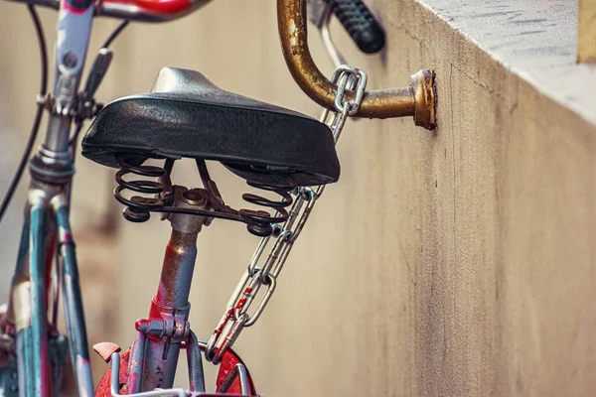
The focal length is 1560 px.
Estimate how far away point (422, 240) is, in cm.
161.1
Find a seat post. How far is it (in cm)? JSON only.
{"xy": [170, 297], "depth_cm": 145.3}
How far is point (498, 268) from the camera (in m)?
1.331
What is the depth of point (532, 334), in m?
1.244
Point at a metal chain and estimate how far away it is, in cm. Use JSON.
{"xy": [282, 231], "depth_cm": 149.8}
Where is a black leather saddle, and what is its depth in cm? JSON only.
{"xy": [214, 131], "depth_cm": 125.9}
